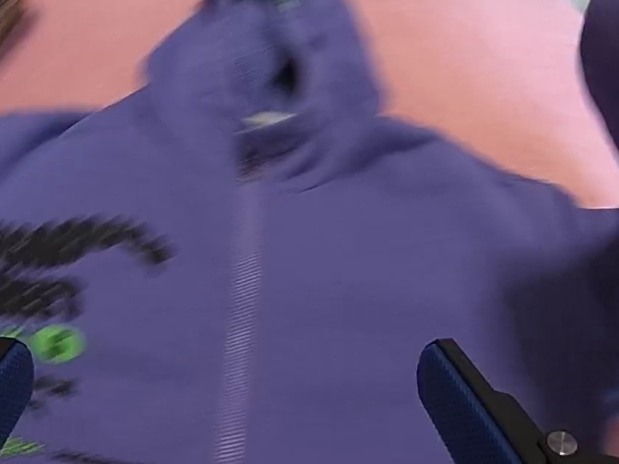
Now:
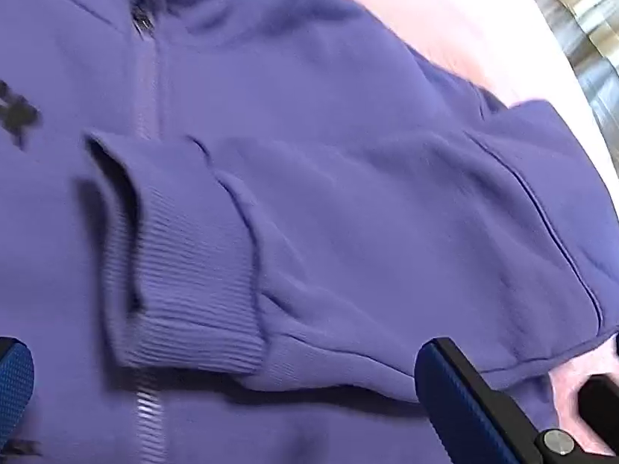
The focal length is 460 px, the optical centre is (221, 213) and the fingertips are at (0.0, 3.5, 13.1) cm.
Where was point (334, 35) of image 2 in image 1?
[409, 162]
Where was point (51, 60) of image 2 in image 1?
[181, 208]
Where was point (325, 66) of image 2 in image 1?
[403, 192]
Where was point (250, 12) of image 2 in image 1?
[335, 154]
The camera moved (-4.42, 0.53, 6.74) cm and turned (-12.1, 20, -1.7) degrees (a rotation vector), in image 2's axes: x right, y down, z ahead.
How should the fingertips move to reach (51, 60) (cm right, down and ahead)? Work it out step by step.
Match in image 1: (181, 208)
Lens distortion: too large to triangulate
Estimated depth ≈ 17.8 cm
Right of the camera ≈ -7.2 cm
Down from the camera ≈ -6.5 cm
Offset = (right, down, depth) - fingertips = (-7.2, -6.5, 17.8) - (0.0, 3.5, 13.1) = (-7.2, -10.0, 4.7) cm
Between the fingers? no
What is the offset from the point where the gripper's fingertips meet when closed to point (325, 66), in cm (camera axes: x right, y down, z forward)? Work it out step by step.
Match in image 1: (403, 192)
Lens distortion: small
Corrected for the turn = (403, 192) rotated by (12.1, -20, 1.7) degrees = (238, 99)
Shift in x = 238 - 325 = -87 px
Pixels from centre = 238 - 221 = 17 px
Depth = (focal length · move right - pixels from centre · move ahead) / shift = (460 · (-4.42) - 17 · 6.74) / (-87) = (-2033.2 - 114.58) / (-87) = -2147.78 / (-87) = 24.7 cm
Right of the camera ≈ 5.9 cm
Down from the camera ≈ -8.3 cm
Offset = (right, down, depth) - fingertips = (5.9, -8.3, 24.7) - (0.0, 3.5, 13.1) = (5.9, -11.8, 11.6) cm
Between the fingers? no
